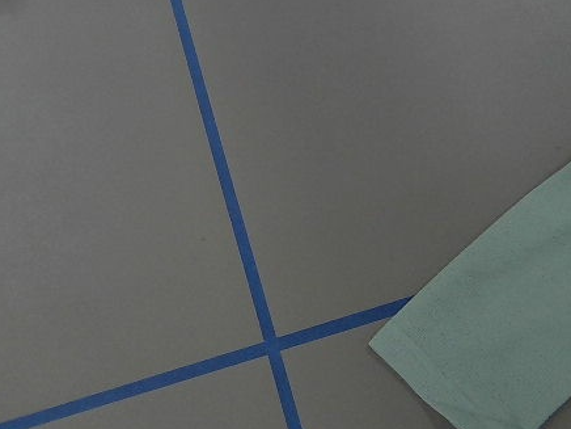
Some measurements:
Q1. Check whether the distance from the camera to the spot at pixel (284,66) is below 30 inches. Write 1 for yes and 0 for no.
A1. 1

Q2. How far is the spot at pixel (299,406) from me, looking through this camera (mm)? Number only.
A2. 457

